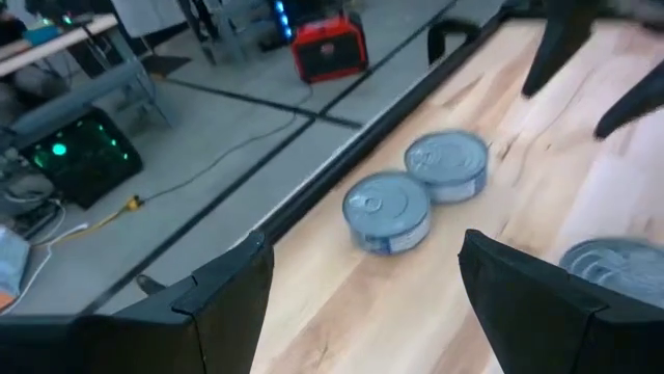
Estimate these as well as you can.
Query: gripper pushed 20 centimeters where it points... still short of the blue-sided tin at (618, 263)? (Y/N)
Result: N
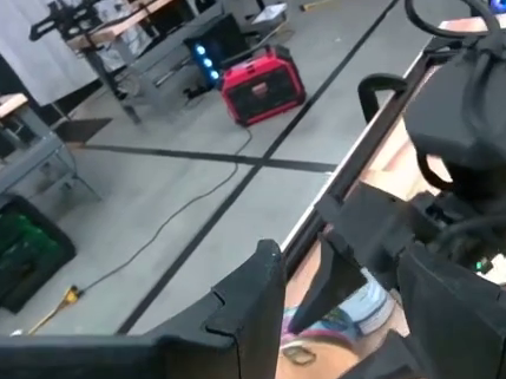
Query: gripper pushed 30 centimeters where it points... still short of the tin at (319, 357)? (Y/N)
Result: N
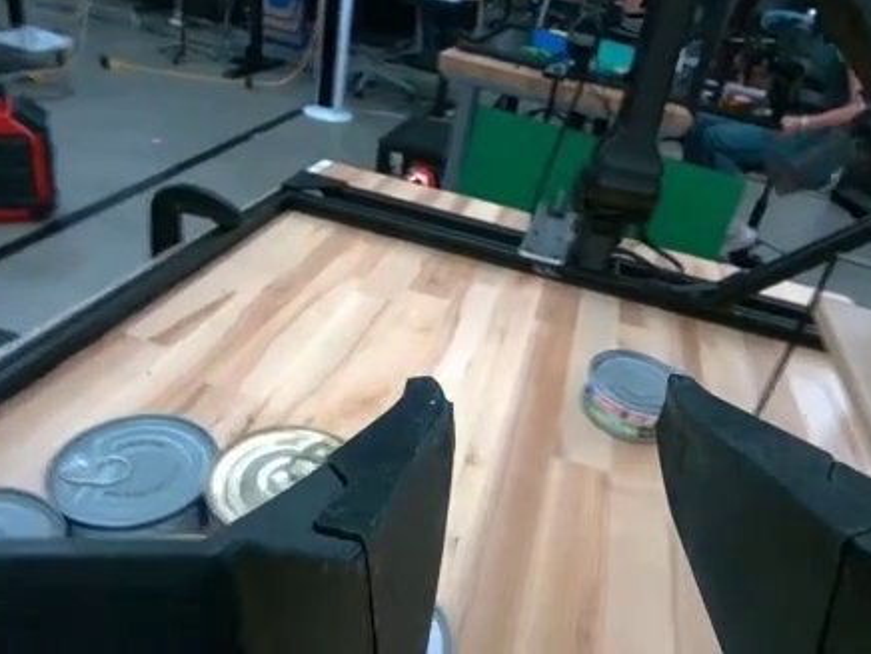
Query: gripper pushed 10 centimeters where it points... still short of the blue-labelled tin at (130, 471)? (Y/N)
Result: Y
